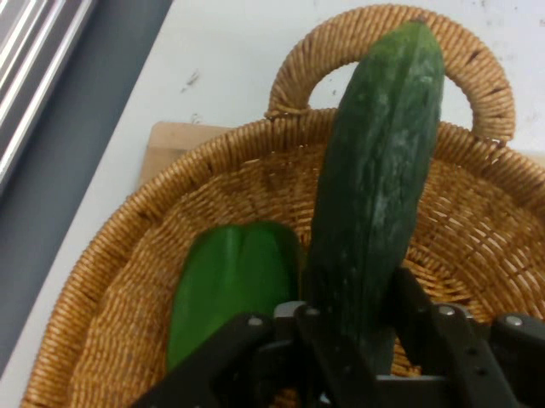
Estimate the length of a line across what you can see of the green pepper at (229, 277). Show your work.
Real span: about 6.8 cm
Opposite edges: (172, 309), (298, 239)
Apparent span = sqrt((298 - 172)^2 + (309 - 239)^2) = 144 px
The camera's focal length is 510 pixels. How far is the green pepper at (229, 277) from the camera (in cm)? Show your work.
Distance from the camera = focal length * real span / apparent span = 510 * 6.8 / 144 = 24.1 cm
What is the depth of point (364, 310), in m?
0.162
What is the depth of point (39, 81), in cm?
40.5
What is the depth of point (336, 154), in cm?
15.9
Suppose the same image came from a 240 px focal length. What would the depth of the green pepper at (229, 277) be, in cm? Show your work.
Distance from the camera = focal length * real span / apparent span = 240 * 6.8 / 144 = 11.3 cm
